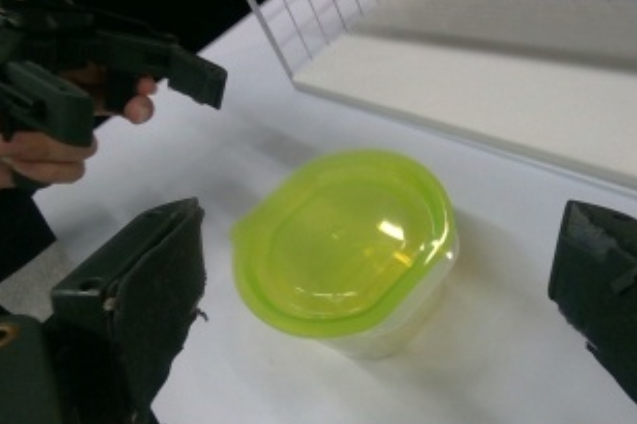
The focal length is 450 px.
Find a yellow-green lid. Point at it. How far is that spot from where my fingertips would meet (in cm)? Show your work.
Where the fingertips would meet: at (367, 239), depth ≈ 11.2 cm
Yellow-green lid: at (340, 240), depth ≈ 21.1 cm
Ahead = object depth − fingertip depth = 21.1 − 11.2 = 9.9 cm
Right of the fingertips ≈ -0.5 cm
Down from the fingertips ≈ 0.8 cm
Distance = √(ahead² + right² + down²) = √(9.9² + (-0.5)² + 0.8²) = 9.9 cm
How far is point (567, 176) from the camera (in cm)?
25.5
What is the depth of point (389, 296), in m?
0.177
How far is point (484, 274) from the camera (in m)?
0.236
